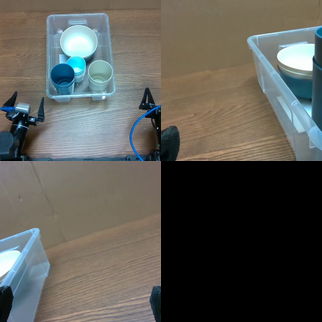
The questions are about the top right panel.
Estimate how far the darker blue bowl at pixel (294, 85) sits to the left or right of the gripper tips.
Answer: Right 81 millimeters.
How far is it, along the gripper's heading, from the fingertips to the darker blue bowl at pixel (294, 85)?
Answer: About 245 millimeters.
